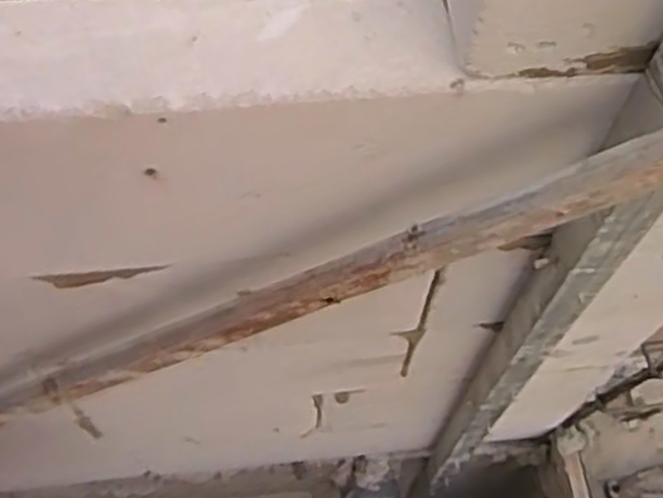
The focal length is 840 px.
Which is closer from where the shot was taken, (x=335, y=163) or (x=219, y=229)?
(x=335, y=163)

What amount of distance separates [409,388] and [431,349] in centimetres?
15.4

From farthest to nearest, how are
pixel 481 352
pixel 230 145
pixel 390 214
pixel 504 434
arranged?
pixel 504 434
pixel 481 352
pixel 390 214
pixel 230 145

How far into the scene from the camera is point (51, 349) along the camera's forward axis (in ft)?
2.417

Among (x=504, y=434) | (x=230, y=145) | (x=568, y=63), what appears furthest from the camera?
(x=504, y=434)

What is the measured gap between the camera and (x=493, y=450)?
1.369 m

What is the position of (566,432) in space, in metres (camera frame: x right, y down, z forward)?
(0.349, 0.266, 1.274)

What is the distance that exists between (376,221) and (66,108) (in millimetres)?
210

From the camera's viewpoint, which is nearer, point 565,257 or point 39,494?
point 565,257

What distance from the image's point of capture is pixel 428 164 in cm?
47.4

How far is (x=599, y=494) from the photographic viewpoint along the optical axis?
4.162 feet

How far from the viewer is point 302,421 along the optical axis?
1094 millimetres

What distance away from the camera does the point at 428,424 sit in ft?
3.824

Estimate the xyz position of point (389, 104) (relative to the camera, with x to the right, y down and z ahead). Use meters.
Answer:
(0.030, -0.074, 0.417)

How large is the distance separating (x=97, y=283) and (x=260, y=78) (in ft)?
0.819

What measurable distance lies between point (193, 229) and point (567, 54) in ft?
0.859

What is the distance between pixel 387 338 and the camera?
2.606 feet

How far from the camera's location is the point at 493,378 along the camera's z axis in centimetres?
84.9

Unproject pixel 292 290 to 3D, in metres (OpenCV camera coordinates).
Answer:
(-0.024, 0.024, 0.535)

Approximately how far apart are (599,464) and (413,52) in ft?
3.414

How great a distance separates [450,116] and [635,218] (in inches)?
5.46

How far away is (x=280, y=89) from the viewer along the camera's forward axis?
41.0 centimetres

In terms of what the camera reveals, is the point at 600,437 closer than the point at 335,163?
No
